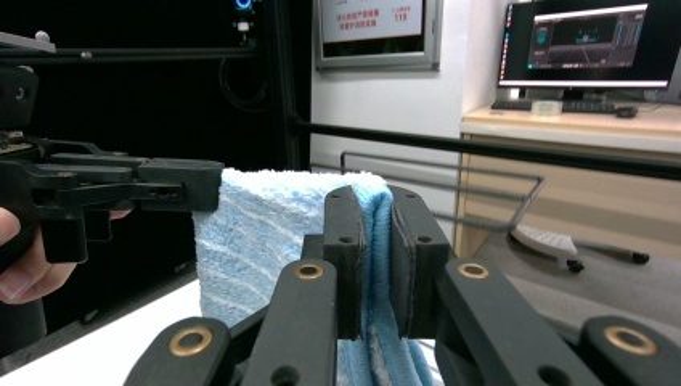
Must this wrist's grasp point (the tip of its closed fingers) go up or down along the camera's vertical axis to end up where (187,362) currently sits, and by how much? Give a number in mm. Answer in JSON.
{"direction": "down", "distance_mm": 17}

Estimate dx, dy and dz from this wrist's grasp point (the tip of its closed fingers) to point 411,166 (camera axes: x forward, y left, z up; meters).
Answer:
(1.478, -0.319, 0.126)

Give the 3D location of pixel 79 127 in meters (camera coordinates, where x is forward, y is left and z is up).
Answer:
(1.116, 0.839, 0.209)

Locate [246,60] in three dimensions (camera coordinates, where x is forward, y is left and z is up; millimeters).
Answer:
(1503, 403, 571)

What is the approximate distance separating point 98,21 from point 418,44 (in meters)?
1.090

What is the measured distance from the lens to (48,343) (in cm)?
131.6

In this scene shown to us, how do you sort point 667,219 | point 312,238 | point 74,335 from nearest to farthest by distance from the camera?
point 312,238 < point 667,219 < point 74,335

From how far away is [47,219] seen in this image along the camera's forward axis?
16.6 centimetres

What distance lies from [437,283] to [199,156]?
152.5 cm

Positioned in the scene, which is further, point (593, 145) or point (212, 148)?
point (212, 148)

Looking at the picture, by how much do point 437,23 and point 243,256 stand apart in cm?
135.7

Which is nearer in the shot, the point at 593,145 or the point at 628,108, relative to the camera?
the point at 593,145

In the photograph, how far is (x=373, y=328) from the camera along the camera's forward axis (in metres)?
0.097

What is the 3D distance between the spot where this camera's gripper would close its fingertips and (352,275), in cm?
3.8

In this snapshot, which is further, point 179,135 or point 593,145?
point 179,135

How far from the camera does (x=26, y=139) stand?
192 mm

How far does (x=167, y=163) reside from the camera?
0.610 ft

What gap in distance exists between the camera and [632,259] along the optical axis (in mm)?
1649

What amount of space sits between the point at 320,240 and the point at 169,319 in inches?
20.64

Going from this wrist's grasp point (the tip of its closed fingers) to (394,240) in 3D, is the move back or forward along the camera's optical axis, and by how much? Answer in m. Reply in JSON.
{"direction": "back", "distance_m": 0.021}

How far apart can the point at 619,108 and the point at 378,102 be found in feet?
2.927

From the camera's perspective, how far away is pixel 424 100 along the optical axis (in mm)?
1426

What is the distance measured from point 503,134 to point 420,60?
429mm

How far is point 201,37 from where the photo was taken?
52.06 inches

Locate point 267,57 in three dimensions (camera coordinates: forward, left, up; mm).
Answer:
(1449, 301, 564)

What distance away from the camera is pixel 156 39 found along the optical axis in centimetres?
119.9

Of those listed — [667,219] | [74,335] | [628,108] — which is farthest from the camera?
[74,335]
